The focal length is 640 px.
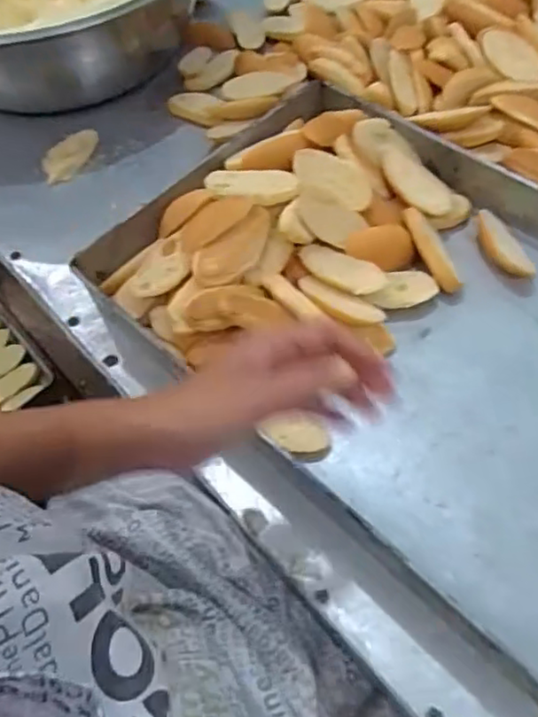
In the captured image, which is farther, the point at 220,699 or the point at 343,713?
the point at 343,713

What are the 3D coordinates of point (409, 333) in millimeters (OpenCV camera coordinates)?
(131, -26, 594)

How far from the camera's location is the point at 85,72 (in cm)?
75.9

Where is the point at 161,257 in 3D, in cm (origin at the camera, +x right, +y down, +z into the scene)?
(-10.1, -9.8, 59.3)

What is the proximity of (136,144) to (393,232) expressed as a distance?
0.36 meters

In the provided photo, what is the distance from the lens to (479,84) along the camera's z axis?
642mm

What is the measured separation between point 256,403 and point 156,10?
0.69 metres

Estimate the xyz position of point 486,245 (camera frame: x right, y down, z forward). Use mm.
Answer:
(215, -114, 619)

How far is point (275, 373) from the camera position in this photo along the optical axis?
367 millimetres

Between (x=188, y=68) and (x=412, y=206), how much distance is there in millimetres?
364

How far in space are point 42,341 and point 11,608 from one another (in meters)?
1.10

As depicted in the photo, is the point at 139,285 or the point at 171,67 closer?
the point at 139,285

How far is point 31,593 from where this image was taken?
25.7 centimetres

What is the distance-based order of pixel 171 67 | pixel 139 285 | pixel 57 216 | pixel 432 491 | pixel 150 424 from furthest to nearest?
pixel 171 67, pixel 57 216, pixel 139 285, pixel 432 491, pixel 150 424

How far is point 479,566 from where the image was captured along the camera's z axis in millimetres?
492

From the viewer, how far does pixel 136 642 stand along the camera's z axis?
0.947 ft

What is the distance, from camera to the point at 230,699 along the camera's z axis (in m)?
0.40

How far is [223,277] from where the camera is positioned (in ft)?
1.84

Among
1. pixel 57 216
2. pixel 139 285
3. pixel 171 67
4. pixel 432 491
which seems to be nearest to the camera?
pixel 432 491

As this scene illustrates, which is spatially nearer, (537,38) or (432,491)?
(432,491)

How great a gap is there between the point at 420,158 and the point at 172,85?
1.147 ft

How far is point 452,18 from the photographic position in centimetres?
74.3

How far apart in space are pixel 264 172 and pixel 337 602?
1.268ft
